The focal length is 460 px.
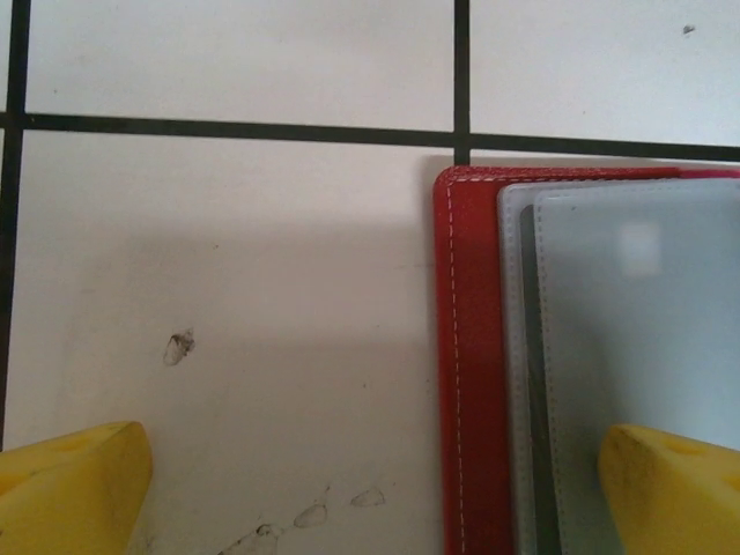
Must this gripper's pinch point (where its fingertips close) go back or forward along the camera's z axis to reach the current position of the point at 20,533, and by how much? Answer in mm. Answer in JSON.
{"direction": "back", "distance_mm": 32}

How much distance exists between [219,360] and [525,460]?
0.227ft

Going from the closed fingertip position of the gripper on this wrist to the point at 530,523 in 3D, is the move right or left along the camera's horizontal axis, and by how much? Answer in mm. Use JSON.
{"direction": "right", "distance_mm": 33}

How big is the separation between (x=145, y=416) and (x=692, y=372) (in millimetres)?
120

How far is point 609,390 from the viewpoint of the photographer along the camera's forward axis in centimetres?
9.7

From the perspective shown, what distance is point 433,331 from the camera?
4.08 inches

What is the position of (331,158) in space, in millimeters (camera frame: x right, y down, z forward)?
(-8, -28, 104)

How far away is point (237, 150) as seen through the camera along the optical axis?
103 mm

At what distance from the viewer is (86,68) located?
0.101m

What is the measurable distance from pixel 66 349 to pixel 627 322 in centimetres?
12.1

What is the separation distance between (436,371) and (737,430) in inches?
2.71

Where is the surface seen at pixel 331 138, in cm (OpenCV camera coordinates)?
(-0.8, -3.2, 10.5)

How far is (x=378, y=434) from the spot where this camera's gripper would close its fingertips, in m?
0.008

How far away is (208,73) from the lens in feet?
0.339

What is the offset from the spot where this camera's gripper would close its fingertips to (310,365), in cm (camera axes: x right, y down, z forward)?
(-1.4, -1.5, 0.7)

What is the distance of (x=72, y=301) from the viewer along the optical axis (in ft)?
0.321

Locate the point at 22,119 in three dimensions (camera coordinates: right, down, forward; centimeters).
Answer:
(-7.6, -3.5, 9.9)

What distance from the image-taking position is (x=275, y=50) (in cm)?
10.5

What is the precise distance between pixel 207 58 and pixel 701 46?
12.1 cm

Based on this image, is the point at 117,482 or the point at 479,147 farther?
the point at 479,147

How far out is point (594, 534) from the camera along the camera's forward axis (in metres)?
0.095

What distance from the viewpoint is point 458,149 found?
10.7 centimetres

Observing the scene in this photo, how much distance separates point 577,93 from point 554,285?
0.163 feet
